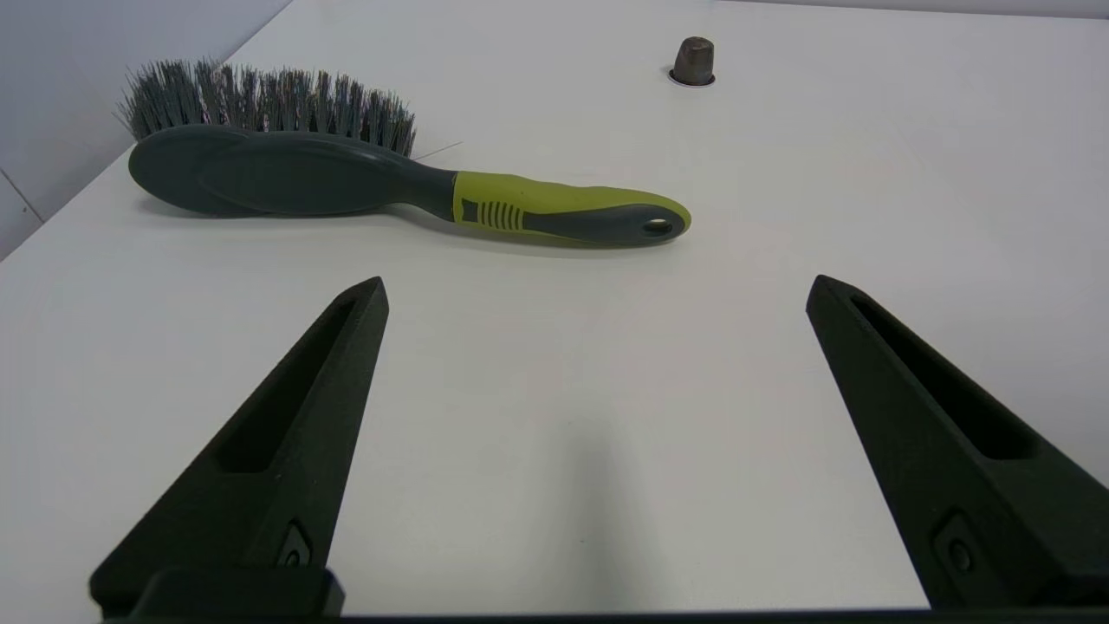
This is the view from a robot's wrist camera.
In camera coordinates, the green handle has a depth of 0.26m.
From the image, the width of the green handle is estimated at 0.03m.
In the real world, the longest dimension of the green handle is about 0.11m.
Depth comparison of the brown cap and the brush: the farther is the brown cap.
